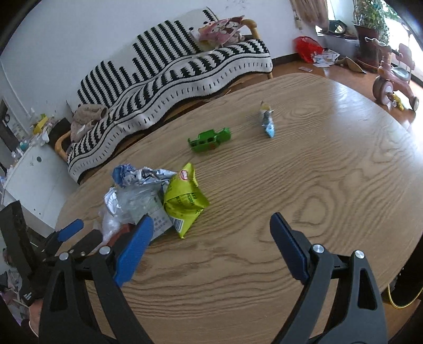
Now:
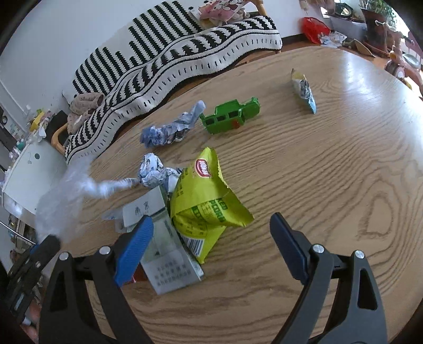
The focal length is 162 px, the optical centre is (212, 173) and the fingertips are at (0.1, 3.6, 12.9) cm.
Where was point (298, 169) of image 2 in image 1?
[250, 178]
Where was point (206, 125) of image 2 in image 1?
[191, 147]
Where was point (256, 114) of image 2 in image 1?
[229, 139]
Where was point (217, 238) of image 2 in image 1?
[192, 221]
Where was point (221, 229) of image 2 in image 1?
[195, 215]
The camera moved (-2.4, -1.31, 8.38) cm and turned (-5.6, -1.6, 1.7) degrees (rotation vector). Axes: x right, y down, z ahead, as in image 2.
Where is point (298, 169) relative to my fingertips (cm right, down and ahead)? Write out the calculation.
Same point in image 1: (250, 178)
Lens distortion: too large to triangulate
Estimated depth ~ 14.6 cm
Right of the camera ~ 8.6 cm
Down from the camera ~ -0.4 cm
From the fingertips = (right, down, depth) - fingertips = (8.6, -0.4, 14.6) - (0.1, 3.6, 12.9) = (8.5, -4.0, 1.7) cm
If I closed now, would that point be between the fingertips? no
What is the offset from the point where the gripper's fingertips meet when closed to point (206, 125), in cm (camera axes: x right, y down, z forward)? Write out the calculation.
Same point in image 1: (191, 147)
Lens distortion: small
Without the rotation = (191, 147) rotated by (5.6, 1.6, -1.7) degrees = (194, 131)
Disparity in x = 194 - 206 = -12 px
Pixels from centre = 194 - 212 = -18 px
Depth = (focal length * move right - pixels from centre * move ahead) / disparity = (162 * (-2.4) - (-18) * 8.38) / (-12) = (-388.8 - (-150.84)) / (-12) = -237.96 / (-12) = 19.8 cm
Right of the camera = (x - centre x) * depth / focal length = (206 - 212) * 19.8 / 162 = -0.7 cm
Down from the camera = (y - centre y) * depth / focal length = (125 - 173) * 19.8 / 162 = -5.9 cm
From the fingertips = (right, down, depth) - fingertips = (-0.7, -5.9, 19.8) - (0.1, 3.6, 12.9) = (-0.8, -9.5, 6.9) cm
If I closed now, would that point be between the fingertips? no
